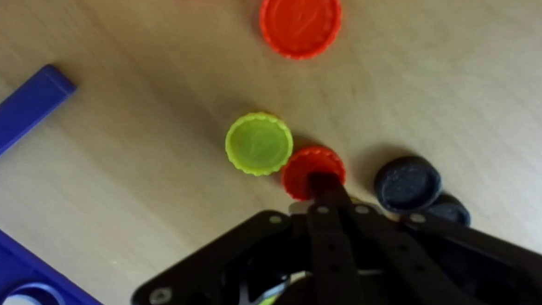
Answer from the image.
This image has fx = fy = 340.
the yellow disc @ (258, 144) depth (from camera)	159 mm.
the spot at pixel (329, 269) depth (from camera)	89 mm.
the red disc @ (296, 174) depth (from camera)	166 mm.
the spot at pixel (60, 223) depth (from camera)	193 mm.
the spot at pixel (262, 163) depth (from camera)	163 mm.
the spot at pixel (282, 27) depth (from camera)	133 mm.
